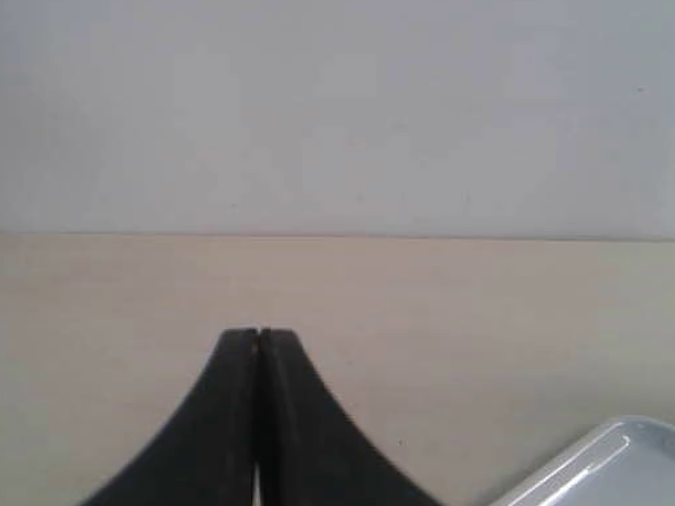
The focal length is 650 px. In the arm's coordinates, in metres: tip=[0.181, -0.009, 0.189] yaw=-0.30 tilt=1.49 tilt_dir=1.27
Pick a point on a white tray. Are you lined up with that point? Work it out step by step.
White tray: pixel (608, 494)
Spot straight below the gripper: below the picture
Gap right in the picture ≈ 0.199 m
Gap up in the picture ≈ 0.175 m
Picture right, in the arm's axes = (cos(yaw), sin(yaw)) = (cos(-0.30), sin(-0.30)) = (0.955, -0.296)
Picture up, in the arm's axes = (-sin(yaw), cos(yaw)) = (0.296, 0.955)
Move = gap right × picture right + gap up × picture up = 0.199 × (0.955, -0.296) + 0.175 × (0.296, 0.955) = (0.242, 0.108) m
New position = tip + move = (0.181, -0.009) + (0.242, 0.108) = (0.423, 0.099) m
Length of the move = √(0.242² + 0.108²) = 0.265 m
Lined up (within 0.02 m)? 0.265 ≥ 0.02, so no
